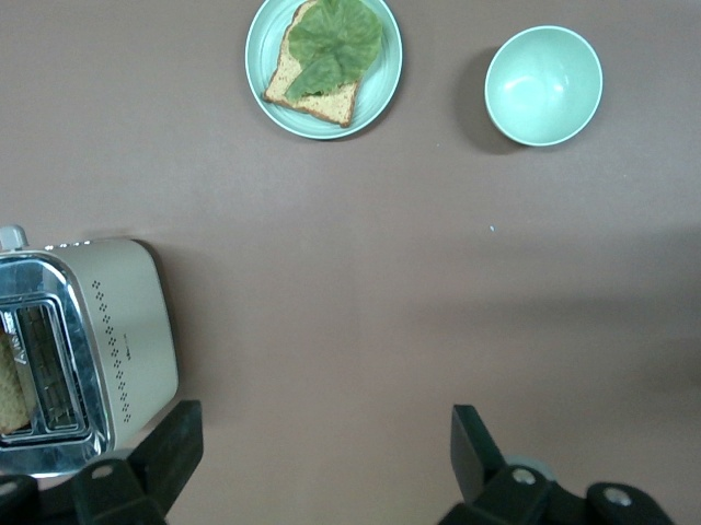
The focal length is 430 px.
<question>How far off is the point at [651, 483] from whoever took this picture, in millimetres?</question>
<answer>605 millimetres</answer>
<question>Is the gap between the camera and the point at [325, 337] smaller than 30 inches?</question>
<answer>yes</answer>
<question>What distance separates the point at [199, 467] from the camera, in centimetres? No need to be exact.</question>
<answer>64 centimetres</answer>
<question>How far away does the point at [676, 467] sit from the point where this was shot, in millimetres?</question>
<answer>599 millimetres</answer>
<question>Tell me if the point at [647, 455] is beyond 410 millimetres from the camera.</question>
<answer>yes</answer>
